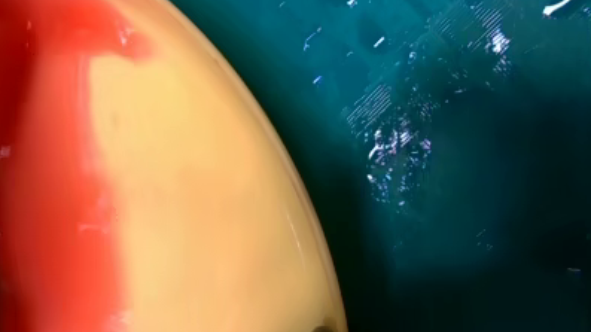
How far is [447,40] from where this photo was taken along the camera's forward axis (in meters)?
0.084

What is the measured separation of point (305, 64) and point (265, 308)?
49 mm

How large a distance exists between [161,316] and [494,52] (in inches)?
3.44

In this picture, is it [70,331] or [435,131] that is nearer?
[435,131]

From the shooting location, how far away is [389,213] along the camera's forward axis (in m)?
0.091

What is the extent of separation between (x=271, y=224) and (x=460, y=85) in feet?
0.145

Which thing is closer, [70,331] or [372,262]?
[372,262]

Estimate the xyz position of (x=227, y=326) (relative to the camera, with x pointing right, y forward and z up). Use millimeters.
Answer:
(-14, 103, -34)

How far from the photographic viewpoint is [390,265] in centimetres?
9.2

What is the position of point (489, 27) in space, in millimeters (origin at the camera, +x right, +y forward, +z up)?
(33, 81, 24)

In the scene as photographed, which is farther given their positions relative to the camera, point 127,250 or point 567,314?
point 127,250

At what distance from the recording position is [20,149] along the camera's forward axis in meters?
0.111

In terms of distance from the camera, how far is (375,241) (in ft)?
0.303

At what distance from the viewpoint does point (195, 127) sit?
0.325 feet

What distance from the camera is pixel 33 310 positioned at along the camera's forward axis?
4.61 inches

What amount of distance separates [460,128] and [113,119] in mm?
70

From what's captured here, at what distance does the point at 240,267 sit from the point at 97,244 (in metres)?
0.034

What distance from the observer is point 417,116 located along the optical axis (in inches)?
3.42

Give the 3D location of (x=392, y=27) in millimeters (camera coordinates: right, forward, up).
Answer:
(18, 87, 25)

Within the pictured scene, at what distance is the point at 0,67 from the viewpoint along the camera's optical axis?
0.109 meters

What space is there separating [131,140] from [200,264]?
2.9cm
